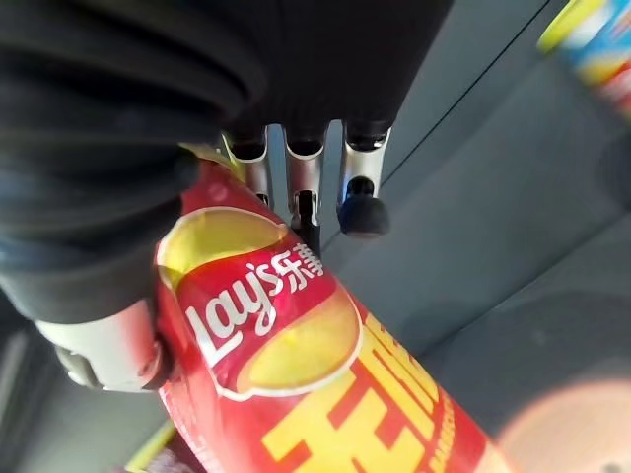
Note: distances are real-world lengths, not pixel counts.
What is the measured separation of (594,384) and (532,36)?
1.095ft

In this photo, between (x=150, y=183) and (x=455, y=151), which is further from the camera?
(x=455, y=151)

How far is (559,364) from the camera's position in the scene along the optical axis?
0.319 metres

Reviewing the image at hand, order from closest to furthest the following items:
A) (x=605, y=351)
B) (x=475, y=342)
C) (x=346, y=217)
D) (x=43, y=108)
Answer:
(x=43, y=108)
(x=346, y=217)
(x=605, y=351)
(x=475, y=342)

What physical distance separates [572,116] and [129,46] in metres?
0.421

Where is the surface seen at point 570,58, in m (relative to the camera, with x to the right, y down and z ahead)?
(0.263, -0.188, 0.301)

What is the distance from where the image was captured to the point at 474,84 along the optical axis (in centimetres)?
34.2

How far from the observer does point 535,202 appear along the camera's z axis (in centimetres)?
35.3

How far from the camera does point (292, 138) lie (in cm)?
12.1

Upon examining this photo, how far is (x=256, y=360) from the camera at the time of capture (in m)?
0.076

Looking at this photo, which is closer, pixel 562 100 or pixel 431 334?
pixel 562 100

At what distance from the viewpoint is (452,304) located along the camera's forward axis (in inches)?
16.79

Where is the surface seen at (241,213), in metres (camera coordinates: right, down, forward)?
(-0.019, -0.012, 0.099)

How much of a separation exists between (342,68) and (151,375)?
87 millimetres

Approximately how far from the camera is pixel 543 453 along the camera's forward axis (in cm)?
25.6

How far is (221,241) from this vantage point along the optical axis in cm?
9.1

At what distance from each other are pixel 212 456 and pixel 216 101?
82 mm

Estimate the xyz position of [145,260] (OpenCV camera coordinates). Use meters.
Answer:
(-0.031, 0.002, 0.063)

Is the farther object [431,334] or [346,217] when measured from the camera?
[431,334]

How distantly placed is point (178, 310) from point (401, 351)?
6.3cm

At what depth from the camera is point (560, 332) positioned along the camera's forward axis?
1.155ft

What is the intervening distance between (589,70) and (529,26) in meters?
0.071

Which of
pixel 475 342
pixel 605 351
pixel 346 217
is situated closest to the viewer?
pixel 346 217
